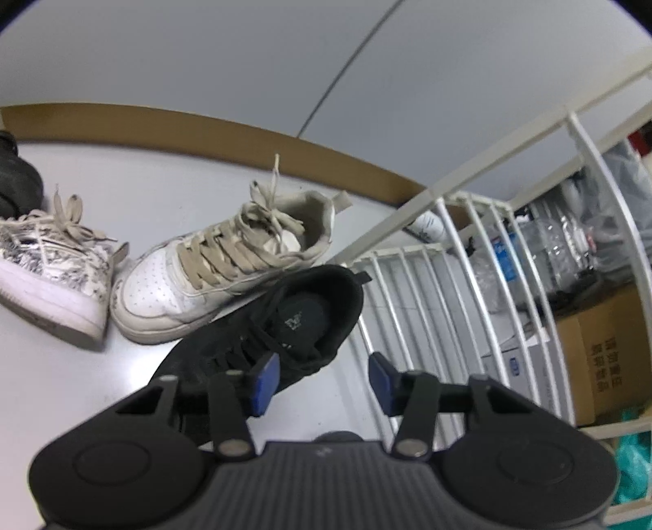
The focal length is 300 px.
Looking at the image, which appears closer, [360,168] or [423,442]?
[423,442]

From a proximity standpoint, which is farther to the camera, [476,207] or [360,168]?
[360,168]

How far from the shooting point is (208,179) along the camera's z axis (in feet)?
1.294

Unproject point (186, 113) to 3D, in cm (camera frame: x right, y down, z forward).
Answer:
(-17.6, -22.5, 30.9)

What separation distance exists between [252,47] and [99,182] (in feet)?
0.868

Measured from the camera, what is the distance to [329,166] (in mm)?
450

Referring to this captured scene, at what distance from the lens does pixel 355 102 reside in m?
0.329

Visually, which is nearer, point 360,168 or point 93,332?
point 93,332

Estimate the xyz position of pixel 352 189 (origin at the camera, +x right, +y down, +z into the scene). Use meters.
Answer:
(0.050, -0.176, 0.514)

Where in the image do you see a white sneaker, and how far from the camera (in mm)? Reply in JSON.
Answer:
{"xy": [220, 269], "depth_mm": 285}

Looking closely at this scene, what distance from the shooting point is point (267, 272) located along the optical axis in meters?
0.301

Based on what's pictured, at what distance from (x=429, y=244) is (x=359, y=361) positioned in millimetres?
258

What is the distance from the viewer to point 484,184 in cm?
47.7

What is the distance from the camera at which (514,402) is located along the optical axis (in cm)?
7.2

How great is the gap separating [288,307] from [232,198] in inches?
8.39

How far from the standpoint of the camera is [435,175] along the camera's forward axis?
47.1 centimetres

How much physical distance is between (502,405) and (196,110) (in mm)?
412

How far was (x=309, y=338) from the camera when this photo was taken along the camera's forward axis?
0.920 ft
